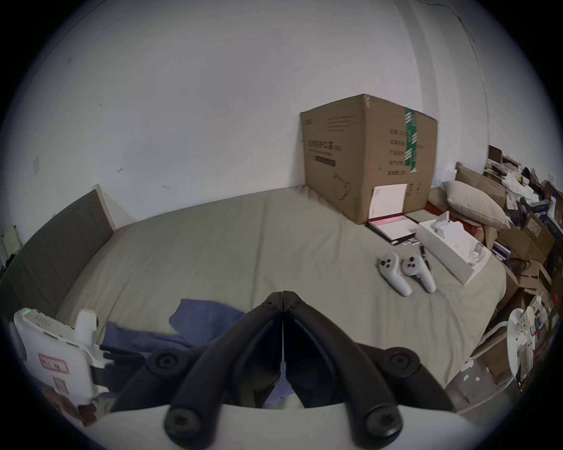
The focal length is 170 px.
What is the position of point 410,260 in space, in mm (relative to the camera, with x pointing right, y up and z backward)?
(368, -99, -375)

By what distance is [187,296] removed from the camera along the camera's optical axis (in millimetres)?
377

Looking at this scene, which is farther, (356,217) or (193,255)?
(356,217)

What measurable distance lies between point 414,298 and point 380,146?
499 millimetres

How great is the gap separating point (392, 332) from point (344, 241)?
1.097 feet

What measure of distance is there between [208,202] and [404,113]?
1146mm

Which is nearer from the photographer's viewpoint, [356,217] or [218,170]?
[356,217]

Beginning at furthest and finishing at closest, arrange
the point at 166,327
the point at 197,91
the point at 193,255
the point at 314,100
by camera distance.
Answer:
the point at 314,100
the point at 197,91
the point at 193,255
the point at 166,327

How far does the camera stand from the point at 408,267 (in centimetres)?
37.3

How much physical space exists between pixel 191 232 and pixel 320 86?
1163 mm

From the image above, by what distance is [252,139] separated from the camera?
918 mm

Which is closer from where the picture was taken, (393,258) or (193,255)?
(393,258)

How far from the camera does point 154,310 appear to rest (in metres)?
0.33

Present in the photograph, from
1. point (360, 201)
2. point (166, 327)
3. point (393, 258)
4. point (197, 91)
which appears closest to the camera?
point (166, 327)

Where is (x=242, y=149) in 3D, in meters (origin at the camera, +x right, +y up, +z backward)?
(-0.236, 0.460, -0.931)

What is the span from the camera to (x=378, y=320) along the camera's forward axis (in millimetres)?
280

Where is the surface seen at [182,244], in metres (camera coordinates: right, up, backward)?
(-0.404, -0.077, -0.602)

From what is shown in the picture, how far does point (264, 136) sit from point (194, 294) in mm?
919

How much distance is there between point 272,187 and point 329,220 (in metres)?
0.56

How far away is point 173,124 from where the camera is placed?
2.396 ft

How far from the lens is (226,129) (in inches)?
33.36

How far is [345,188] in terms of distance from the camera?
26.23 inches

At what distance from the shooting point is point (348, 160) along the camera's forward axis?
599 mm
